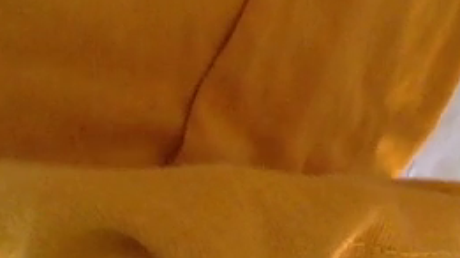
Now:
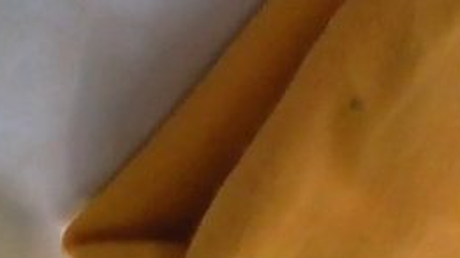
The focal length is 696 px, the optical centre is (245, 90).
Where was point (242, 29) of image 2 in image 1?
out of view
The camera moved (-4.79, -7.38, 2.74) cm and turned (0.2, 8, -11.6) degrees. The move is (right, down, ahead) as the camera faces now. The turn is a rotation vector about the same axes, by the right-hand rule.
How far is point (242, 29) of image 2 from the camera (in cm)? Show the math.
Same point in image 1: out of view, so can't triangulate
Depth ≈ 9.3 cm
